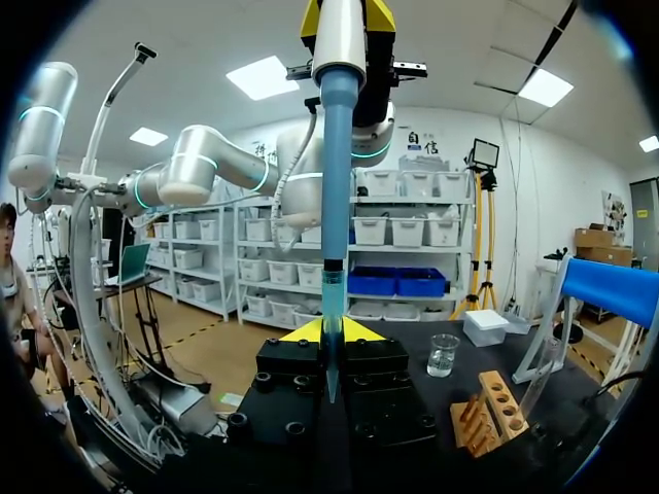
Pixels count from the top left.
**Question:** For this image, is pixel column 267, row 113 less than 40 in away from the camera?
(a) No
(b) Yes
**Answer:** (a) No

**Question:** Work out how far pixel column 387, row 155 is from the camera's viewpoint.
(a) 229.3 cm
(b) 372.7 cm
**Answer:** (a) 229.3 cm

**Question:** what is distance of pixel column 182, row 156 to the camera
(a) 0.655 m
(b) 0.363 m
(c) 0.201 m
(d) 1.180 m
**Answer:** (b) 0.363 m

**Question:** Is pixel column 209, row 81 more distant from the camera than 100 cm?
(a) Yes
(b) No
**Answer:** (a) Yes

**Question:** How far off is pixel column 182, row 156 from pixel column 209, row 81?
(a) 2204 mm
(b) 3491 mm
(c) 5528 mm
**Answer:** (a) 2204 mm

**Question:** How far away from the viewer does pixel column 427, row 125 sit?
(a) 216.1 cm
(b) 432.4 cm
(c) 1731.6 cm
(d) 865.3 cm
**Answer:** (a) 216.1 cm

